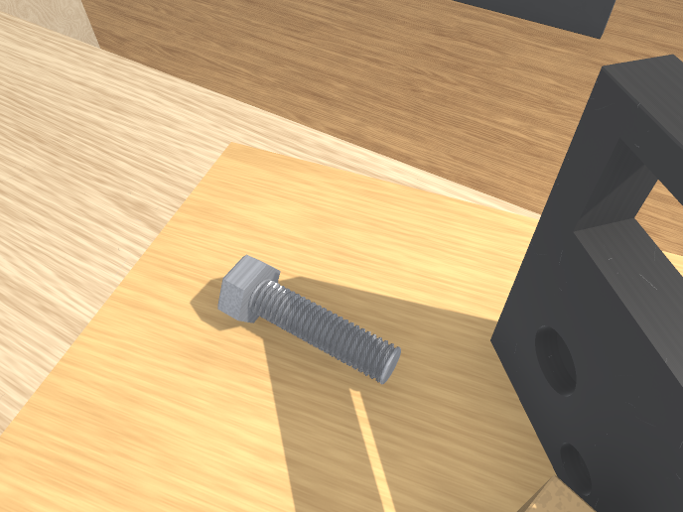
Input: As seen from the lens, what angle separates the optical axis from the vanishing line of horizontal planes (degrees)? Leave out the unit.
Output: 52
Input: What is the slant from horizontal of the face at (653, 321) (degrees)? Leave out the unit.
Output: 0
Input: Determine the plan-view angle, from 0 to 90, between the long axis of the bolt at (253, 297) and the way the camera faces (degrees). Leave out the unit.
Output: 57
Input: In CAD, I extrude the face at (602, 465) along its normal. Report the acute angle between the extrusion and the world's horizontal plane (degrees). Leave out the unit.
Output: 0
